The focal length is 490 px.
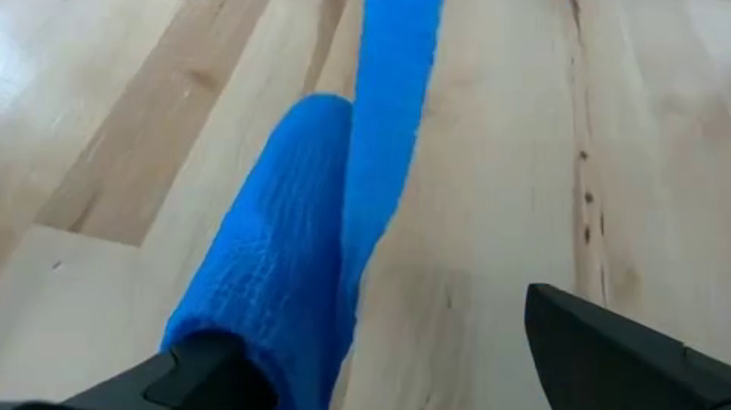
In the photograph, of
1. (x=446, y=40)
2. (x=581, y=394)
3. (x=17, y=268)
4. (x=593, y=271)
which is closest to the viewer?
(x=581, y=394)

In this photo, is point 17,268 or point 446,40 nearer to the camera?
point 17,268

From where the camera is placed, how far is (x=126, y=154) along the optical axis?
8.42 inches

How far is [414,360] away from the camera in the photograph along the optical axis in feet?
0.570

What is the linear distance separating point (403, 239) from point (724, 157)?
17.9cm

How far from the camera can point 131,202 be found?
199 millimetres

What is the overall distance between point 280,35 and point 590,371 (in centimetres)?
24.3

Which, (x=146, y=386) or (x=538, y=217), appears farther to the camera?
(x=538, y=217)

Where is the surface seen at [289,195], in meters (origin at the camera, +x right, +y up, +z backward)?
(-0.018, 0.002, -0.113)

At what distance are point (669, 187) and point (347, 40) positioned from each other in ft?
0.594

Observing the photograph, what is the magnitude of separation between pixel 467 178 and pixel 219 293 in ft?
0.521

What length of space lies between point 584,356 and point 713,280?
16.8 centimetres

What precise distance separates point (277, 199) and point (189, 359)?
4.9 centimetres

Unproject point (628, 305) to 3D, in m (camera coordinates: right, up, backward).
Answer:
(0.105, -0.040, -0.196)

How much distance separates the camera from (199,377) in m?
0.063

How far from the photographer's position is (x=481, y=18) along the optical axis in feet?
0.997

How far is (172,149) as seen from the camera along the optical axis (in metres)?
0.218

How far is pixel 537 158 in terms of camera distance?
9.39 inches

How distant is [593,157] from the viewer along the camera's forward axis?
0.244 metres

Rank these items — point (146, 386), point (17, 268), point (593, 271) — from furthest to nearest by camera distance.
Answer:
point (593, 271)
point (17, 268)
point (146, 386)

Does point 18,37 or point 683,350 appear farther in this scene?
point 18,37

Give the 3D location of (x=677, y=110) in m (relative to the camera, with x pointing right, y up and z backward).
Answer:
(0.170, 0.052, -0.272)

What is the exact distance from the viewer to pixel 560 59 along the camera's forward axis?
287 mm
